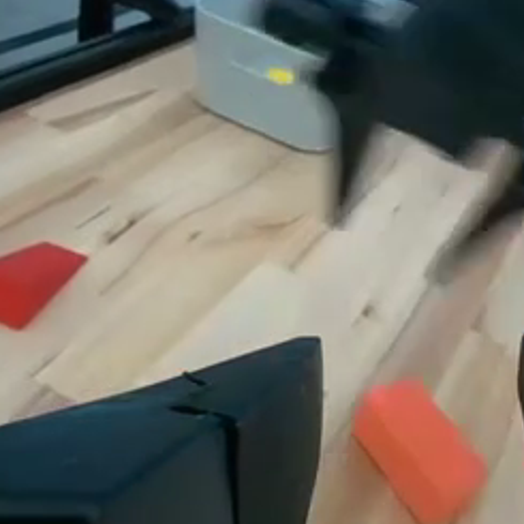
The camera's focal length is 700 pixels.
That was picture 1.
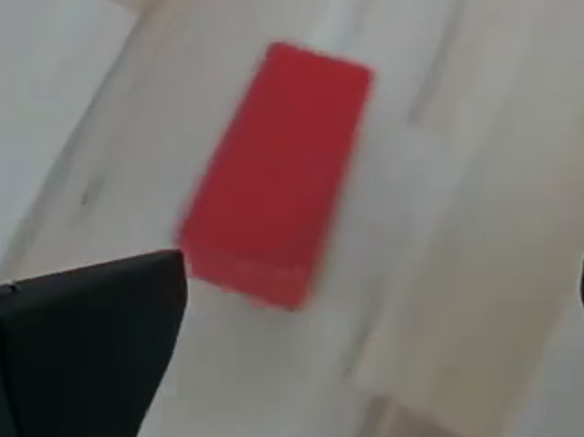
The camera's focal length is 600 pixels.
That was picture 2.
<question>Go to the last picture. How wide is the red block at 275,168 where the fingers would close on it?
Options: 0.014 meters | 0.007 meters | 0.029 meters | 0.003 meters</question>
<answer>0.029 meters</answer>
